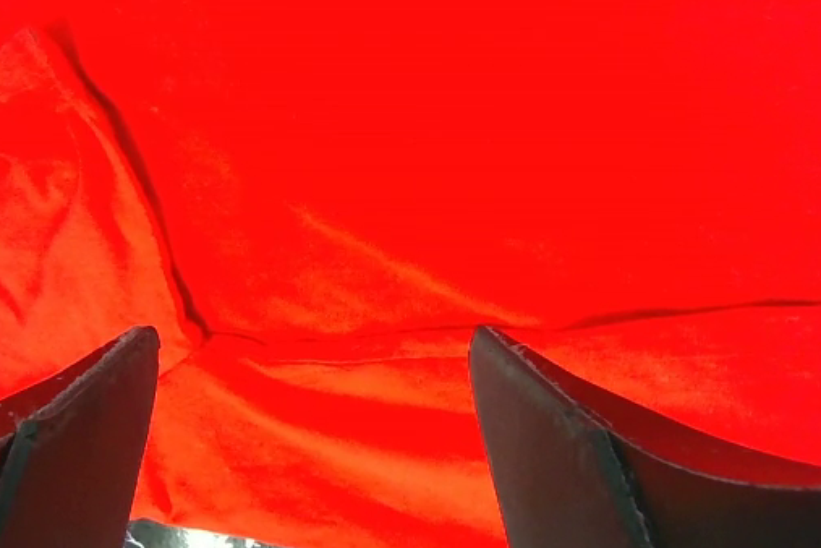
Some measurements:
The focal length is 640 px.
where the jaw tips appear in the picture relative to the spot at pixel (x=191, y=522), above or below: above
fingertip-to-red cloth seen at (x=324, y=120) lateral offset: 0.4 cm to the right
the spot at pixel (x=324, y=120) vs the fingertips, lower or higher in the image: higher
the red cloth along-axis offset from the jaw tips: 11.3 cm
